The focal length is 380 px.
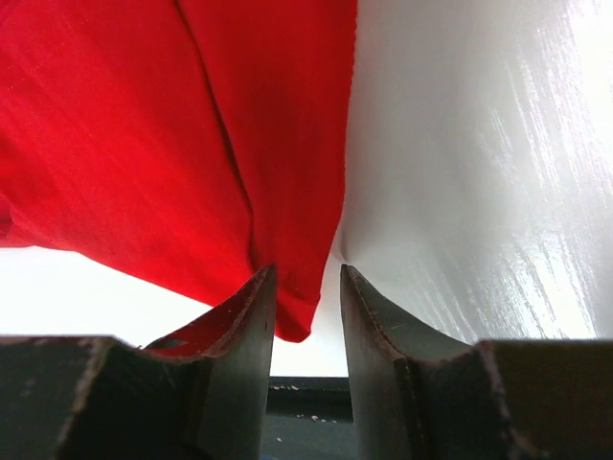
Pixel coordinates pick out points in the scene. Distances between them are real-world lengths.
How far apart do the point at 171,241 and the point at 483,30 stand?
0.156 meters

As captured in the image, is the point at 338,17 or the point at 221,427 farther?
the point at 338,17

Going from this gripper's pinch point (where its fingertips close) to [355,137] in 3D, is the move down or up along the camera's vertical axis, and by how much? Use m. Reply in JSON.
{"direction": "up", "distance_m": 0.050}

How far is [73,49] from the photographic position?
0.149 m

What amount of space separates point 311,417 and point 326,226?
15.4cm

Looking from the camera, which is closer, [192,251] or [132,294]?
[192,251]

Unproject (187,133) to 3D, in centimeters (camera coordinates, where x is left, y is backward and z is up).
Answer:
(4.9, -15.0, 3.8)

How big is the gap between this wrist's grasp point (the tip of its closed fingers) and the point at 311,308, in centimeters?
3.1

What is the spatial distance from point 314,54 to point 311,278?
9.0 centimetres

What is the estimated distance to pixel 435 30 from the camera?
0.357 feet

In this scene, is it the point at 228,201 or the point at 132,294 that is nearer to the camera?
the point at 228,201

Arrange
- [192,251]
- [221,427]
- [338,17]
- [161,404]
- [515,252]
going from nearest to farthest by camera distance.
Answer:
[161,404], [221,427], [338,17], [515,252], [192,251]

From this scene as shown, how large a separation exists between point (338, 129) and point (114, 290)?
0.244 meters

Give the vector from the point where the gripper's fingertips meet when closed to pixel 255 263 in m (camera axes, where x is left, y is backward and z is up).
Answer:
(0.023, -0.018, 0.002)

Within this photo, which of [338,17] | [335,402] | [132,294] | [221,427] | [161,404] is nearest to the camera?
[161,404]

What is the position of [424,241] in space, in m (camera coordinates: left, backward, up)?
(-0.046, -0.149, -0.005)

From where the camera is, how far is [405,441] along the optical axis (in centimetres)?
5.8

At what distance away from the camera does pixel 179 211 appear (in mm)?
173

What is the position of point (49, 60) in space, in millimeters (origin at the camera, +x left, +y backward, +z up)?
(110, -157, 71)

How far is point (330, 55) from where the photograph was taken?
114 mm

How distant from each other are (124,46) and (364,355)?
138 millimetres

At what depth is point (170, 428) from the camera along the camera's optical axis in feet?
0.155

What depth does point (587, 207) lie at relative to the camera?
117 mm

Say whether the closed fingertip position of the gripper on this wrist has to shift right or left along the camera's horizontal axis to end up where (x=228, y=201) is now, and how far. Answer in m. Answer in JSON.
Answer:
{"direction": "left", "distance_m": 0.033}

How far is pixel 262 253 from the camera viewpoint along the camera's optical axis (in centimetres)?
16.2

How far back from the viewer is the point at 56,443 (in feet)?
0.094

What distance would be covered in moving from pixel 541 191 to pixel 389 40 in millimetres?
69
